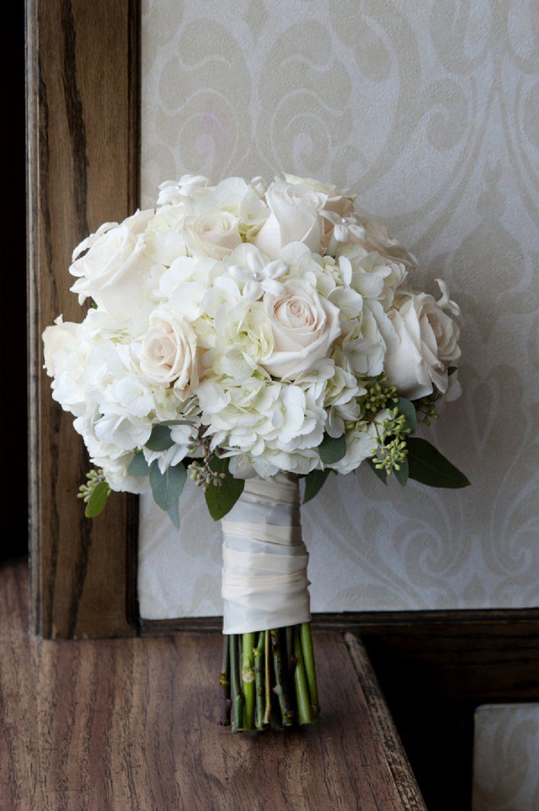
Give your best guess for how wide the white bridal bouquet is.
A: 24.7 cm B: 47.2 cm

A

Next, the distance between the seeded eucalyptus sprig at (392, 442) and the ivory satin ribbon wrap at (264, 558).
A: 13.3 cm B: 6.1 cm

A

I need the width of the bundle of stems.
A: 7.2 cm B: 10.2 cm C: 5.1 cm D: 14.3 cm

A

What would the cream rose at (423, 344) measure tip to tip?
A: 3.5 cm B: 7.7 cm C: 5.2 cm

B

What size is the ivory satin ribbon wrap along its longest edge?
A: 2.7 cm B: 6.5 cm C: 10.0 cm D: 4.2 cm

C

